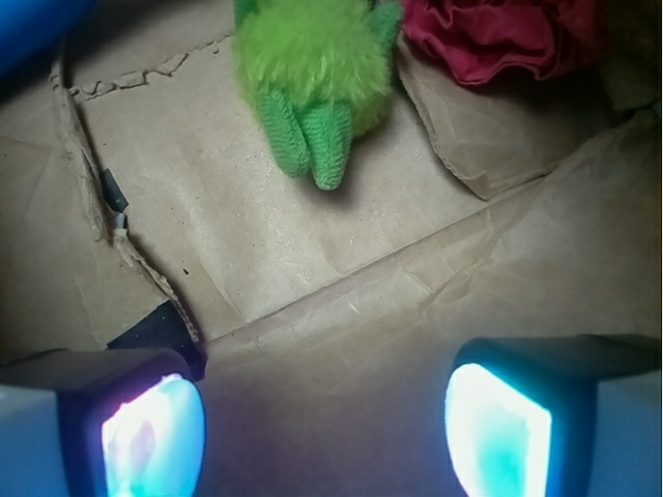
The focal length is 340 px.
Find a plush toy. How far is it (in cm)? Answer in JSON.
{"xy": [311, 79], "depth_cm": 8.4}
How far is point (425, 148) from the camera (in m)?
0.107
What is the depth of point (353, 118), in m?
0.094
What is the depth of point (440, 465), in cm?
9.7
